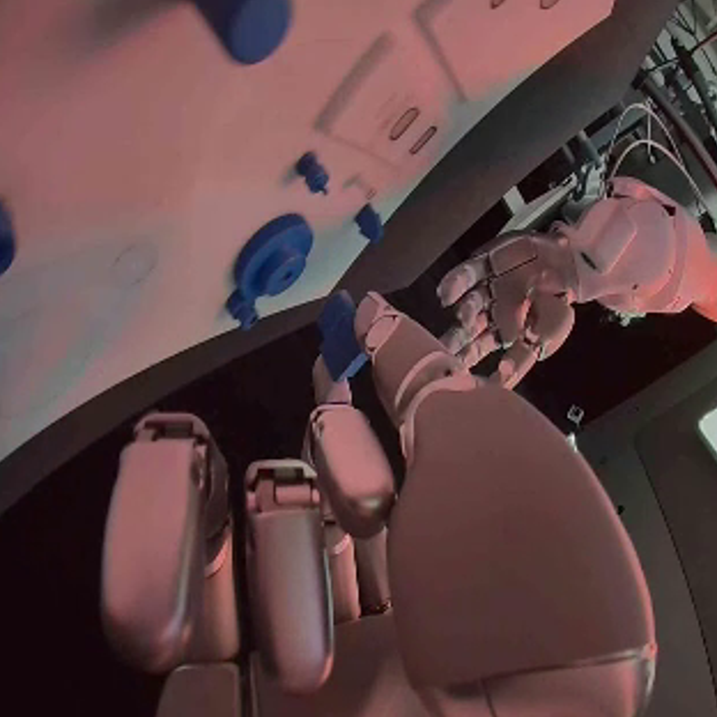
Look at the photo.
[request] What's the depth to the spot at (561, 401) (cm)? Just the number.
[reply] 237.9
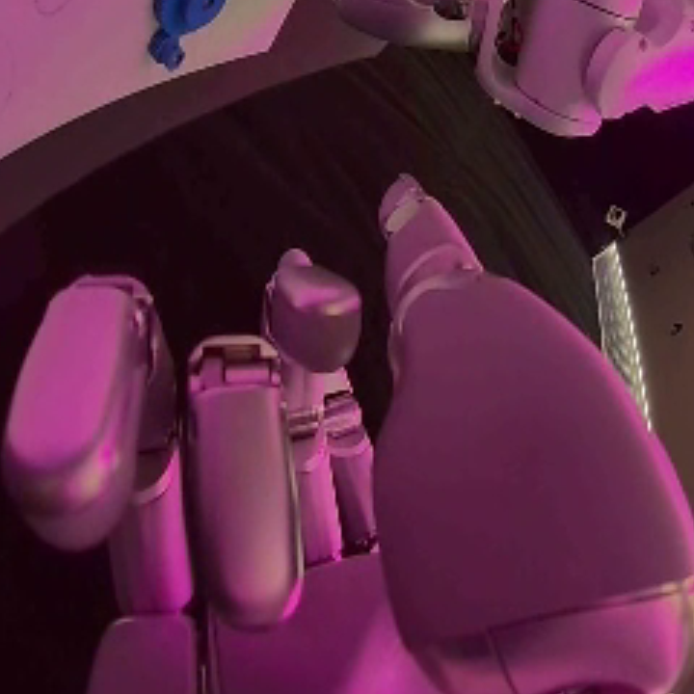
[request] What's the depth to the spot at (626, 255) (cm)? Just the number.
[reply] 224.2
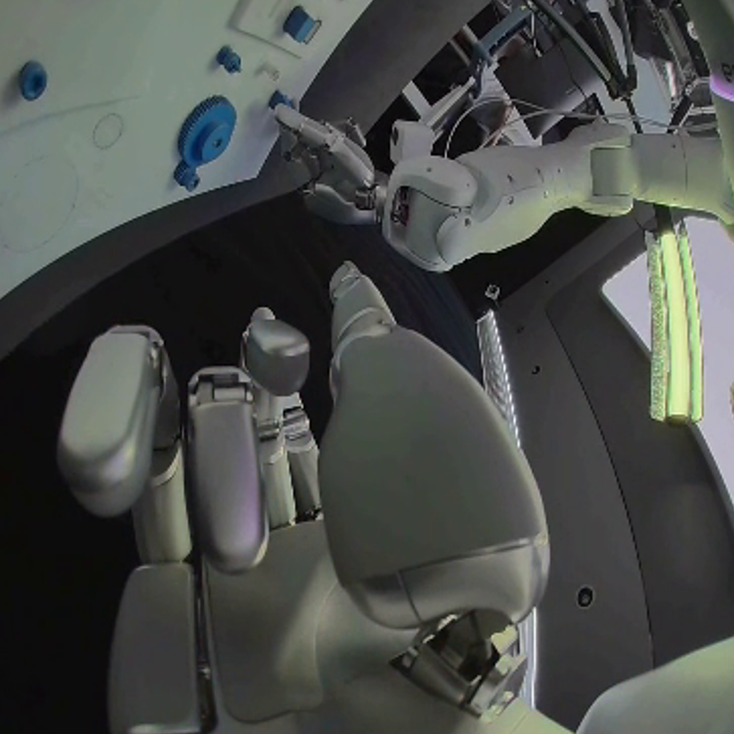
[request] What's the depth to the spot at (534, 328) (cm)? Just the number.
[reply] 219.9
